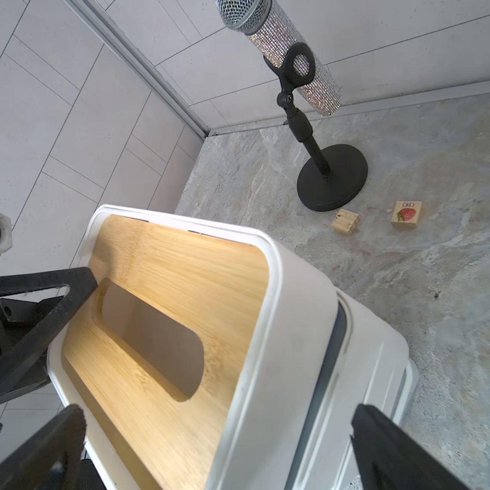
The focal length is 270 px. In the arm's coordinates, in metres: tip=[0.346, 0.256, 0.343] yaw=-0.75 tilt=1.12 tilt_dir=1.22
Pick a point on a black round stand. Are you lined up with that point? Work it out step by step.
Black round stand: pixel (327, 191)
Where the gripper would land if lowered straight down: (225, 417)
Error right in the image ≈ -0.010 m (measured in the arm's xy plane; from this camera angle, the point appears right of the landing spot)
Error up in the image ≈ 0.319 m
Image right, in the arm's axes = (cos(yaw), sin(yaw)) = (cos(-0.75), sin(-0.75)) = (0.732, -0.682)
Image up, in the arm's axes = (-sin(yaw), cos(yaw)) = (0.682, 0.732)
Move = error right × image right + error up × image up = -0.010 × (0.732, -0.682) + 0.319 × (0.682, 0.732) = (0.210, 0.240) m
Target = tip + move = (0.346, 0.256) + (0.210, 0.240) = (0.556, 0.496) m
Distance to move = √(0.210² + 0.240²) = 0.319 m
Lined up (within 0.02 m)? 0.319 ≥ 0.02, so no
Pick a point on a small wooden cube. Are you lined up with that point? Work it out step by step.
Small wooden cube: pixel (346, 220)
Where the gripper would land if lowered straight down: (225, 417)
Error right in the image ≈ 0.007 m
Error up in the image ≈ 0.257 m
Image right, in the arm's axes = (cos(yaw), sin(yaw)) = (cos(-0.75), sin(-0.75)) = (0.732, -0.682)
Image up, in the arm's axes = (-sin(yaw), cos(yaw)) = (0.682, 0.732)
Move = error right × image right + error up × image up = 0.007 × (0.732, -0.682) + 0.257 × (0.682, 0.732) = (0.180, 0.183) m
Target = tip + move = (0.346, 0.256) + (0.180, 0.183) = (0.526, 0.439) m
Distance to move = √(0.180² + 0.183²) = 0.257 m
Lined up (within 0.02 m)? 0.257 ≥ 0.02, so no
